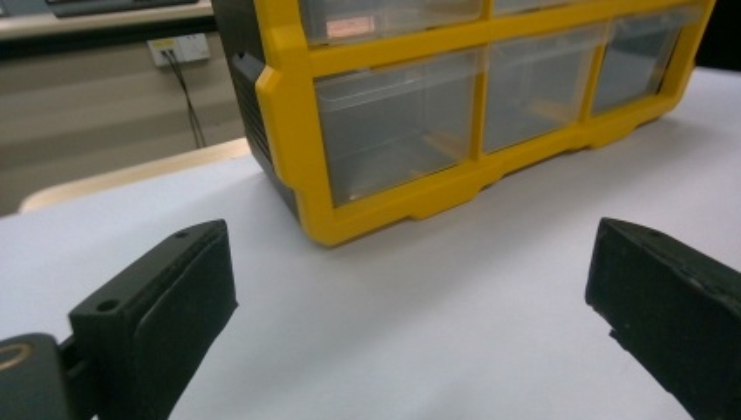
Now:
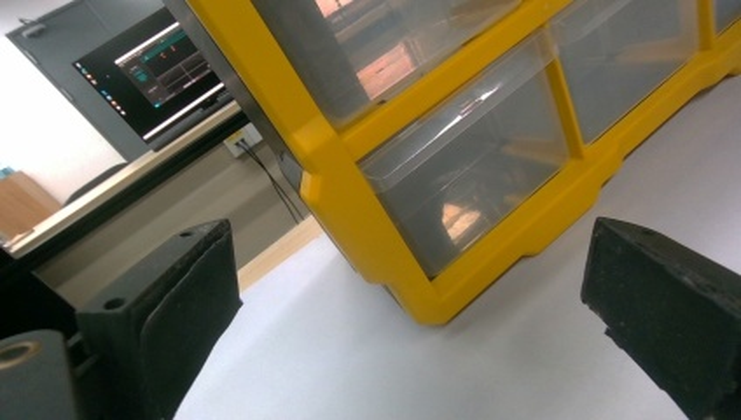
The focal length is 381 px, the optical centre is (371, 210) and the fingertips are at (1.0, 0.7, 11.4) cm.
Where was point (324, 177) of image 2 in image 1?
[283, 76]
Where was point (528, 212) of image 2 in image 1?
[423, 185]
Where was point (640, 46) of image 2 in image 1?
[543, 99]
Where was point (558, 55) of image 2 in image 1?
[487, 70]
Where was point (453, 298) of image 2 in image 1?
[346, 226]
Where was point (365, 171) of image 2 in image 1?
[317, 89]
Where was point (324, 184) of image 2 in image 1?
[281, 82]
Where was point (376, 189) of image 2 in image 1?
[320, 108]
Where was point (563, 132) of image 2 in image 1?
[471, 137]
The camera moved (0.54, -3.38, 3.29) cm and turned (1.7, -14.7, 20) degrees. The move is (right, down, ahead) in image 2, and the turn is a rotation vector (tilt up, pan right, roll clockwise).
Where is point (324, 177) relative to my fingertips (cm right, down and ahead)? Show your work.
Same point in image 1: (283, 76)
Lens distortion: small
Corrected for the turn = (283, 76) rotated by (-1.7, 14.7, -20) degrees = (344, 113)
Disparity in y = 113 - 177 = -64 px
Pixels from centre = 113 - 210 = -97 px
Depth = (focal length * move down - pixels from centre * move ahead) / disparity = (381 * (-3.38) - (-97) * 3.29) / (-64) = (-1287.78 - (-319.13)) / (-64) = -968.65 / (-64) = 15.1 cm
Right of the camera = (x - centre x) * depth / focal length = (324 - 371) * 15.1 / 381 = -1.9 cm
Down from the camera = (y - centre y) * depth / focal length = (177 - 210) * 15.1 / 381 = -1.3 cm
Offset = (right, down, depth) - fingertips = (-1.9, -1.3, 15.1) - (1.0, 0.7, 11.4) = (-2.9, -2.0, 3.7) cm
Between the fingers? no
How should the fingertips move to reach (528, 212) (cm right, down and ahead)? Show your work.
Same point in image 1: (423, 185)
Lens distortion: small
Corrected for the turn = (423, 185) rotated by (-1.7, 14.7, -20) degrees = (515, 160)
Disparity in y = 160 - 212 = -52 px
Pixels from centre = 160 - 210 = -50 px
Depth = (focal length * move down - pixels from centre * move ahead) / disparity = (381 * (-3.38) - (-50) * 3.29) / (-52) = (-1287.78 - (-164.5)) / (-52) = -1123.28 / (-52) = 21.6 cm
Right of the camera = (x - centre x) * depth / focal length = (528 - 371) * 21.6 / 381 = 8.9 cm
Down from the camera = (y - centre y) * depth / focal length = (212 - 210) * 21.6 / 381 = 0.1 cm
Offset = (right, down, depth) - fingertips = (8.9, 0.1, 21.6) - (1.0, 0.7, 11.4) = (7.9, -0.6, 10.2) cm
Between the fingers? no
